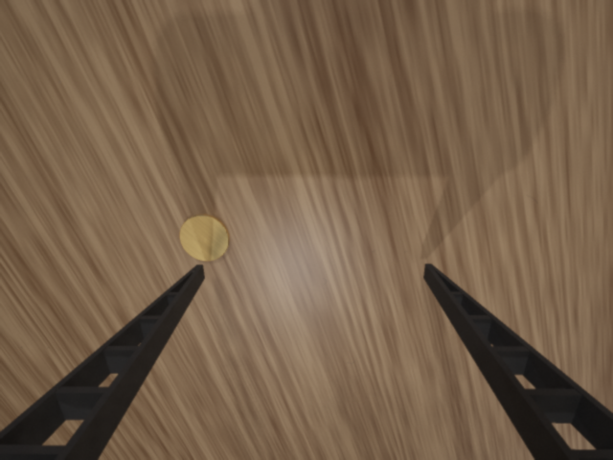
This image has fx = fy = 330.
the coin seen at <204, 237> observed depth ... 0.132 m
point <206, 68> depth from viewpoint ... 0.112 m
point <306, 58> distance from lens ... 0.110 m
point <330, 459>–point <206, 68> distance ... 0.195 m
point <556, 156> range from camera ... 0.118 m
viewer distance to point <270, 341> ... 0.151 m
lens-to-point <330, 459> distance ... 0.177 m
